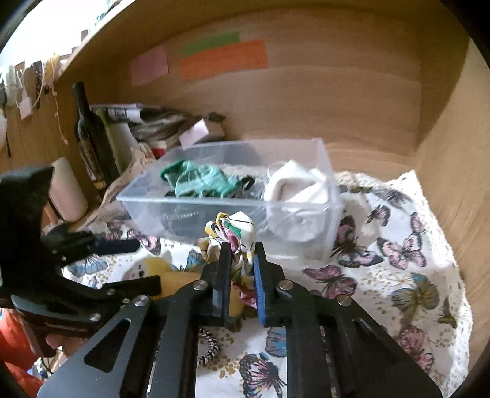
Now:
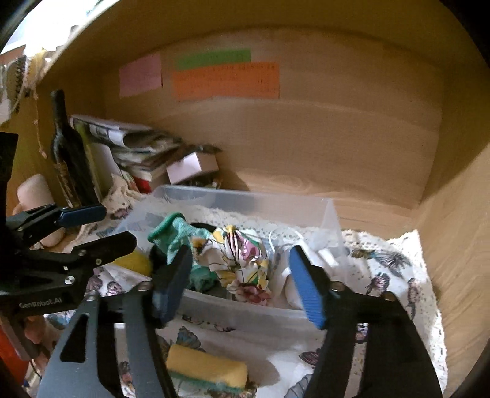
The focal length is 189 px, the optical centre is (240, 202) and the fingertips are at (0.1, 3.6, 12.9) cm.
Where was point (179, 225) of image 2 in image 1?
[187, 164]
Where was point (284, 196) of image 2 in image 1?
[280, 140]
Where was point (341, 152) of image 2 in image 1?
[332, 107]
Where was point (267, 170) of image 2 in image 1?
[267, 130]
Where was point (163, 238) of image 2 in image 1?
[174, 175]
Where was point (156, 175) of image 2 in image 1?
[170, 142]
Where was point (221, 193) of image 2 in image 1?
[227, 145]
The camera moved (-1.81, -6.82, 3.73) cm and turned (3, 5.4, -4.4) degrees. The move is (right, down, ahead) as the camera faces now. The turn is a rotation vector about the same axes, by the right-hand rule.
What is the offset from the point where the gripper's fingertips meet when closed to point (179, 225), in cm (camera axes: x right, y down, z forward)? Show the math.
Match in image 1: (187, 164)
Lens distortion: small
Corrected for the turn = (187, 164) rotated by (-3, -5.4, 4.4) degrees = (171, 168)
Shift in y = 168 - 225 = -57 px
Pixels from centre = 168 - 202 = -34 px
Depth = (focal length * move down - pixels from centre * move ahead) / shift = (189 * (-6.82) - (-34) * 3.73) / (-57) = (-1288.98 - (-126.82)) / (-57) = -1162.16 / (-57) = 20.4 cm
Right of the camera: about -6.9 cm
Down from the camera: about 2.6 cm
From the fingertips = (right, down, depth) - fingertips = (-6.9, 2.6, 20.4) - (0.1, 3.6, 12.9) = (-7.0, -1.0, 7.5) cm
Is that point where the fingertips would close? no
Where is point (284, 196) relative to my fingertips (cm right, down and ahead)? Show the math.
Match in image 1: (280, 140)
Lens distortion: too large to triangulate
Depth: about 24.3 cm
Right of the camera = (x - centre x) * depth / focal length = (284 - 240) * 24.3 / 189 = 5.7 cm
Down from the camera = (y - centre y) * depth / focal length = (196 - 202) * 24.3 / 189 = -0.8 cm
From the fingertips = (right, down, depth) - fingertips = (5.7, -0.8, 24.3) - (0.1, 3.6, 12.9) = (5.6, -4.4, 11.4) cm
Is that point where the fingertips would close? no
